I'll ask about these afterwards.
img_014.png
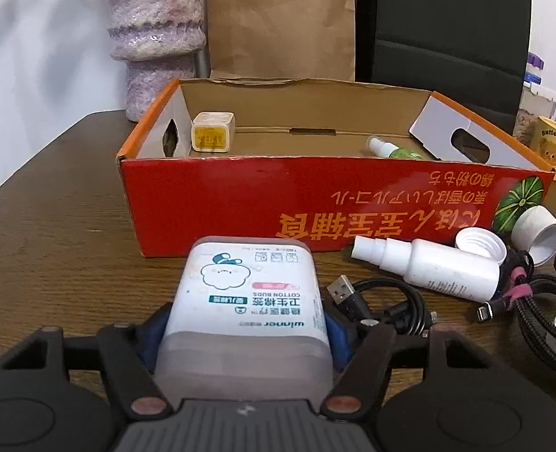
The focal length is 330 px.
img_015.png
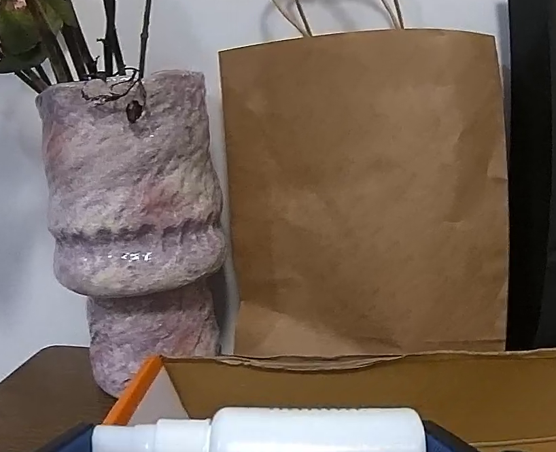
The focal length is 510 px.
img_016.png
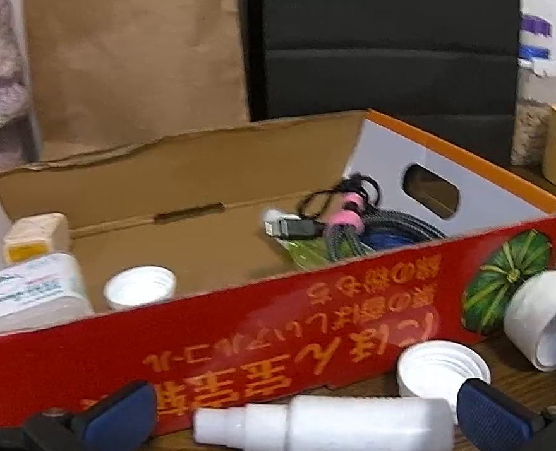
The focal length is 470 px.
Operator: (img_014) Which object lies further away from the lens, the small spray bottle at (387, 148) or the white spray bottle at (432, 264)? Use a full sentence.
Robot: Looking at the small spray bottle at (387, 148) and the white spray bottle at (432, 264), the one further back is the small spray bottle.
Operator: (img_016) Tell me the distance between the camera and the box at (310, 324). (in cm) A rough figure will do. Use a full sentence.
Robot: The picture puts the box at (310, 324) at a depth of 18 cm.
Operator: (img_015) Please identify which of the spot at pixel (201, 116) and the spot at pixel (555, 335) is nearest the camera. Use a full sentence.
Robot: Comparing the spot at pixel (201, 116) with the spot at pixel (555, 335), the nearer to the camera is the spot at pixel (555, 335).
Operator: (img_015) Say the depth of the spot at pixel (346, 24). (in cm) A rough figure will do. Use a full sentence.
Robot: Along the camera's viewing axis, the spot at pixel (346, 24) is 38 cm out.
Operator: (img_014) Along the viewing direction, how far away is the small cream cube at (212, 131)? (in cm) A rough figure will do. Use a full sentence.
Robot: The small cream cube at (212, 131) has a depth from the camera of 32 cm.
